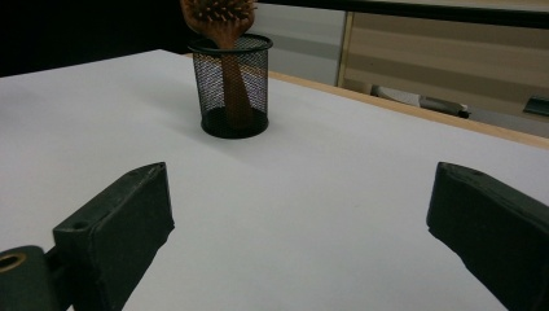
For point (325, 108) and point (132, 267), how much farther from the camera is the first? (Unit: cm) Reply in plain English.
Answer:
The front-to-back separation from point (132, 267) back to point (325, 108) is 33.7 centimetres.
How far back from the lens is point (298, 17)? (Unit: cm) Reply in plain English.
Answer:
Seen from the camera, point (298, 17) lies at a depth of 150.0 centimetres.
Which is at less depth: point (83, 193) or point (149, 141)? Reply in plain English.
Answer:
Between point (83, 193) and point (149, 141), the one closer to the camera is point (83, 193).
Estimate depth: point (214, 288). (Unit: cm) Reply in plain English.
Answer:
Looking through the camera, point (214, 288) is about 16.7 centimetres away.
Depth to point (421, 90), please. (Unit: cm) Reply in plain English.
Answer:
The scene depth at point (421, 90) is 134.1 centimetres.
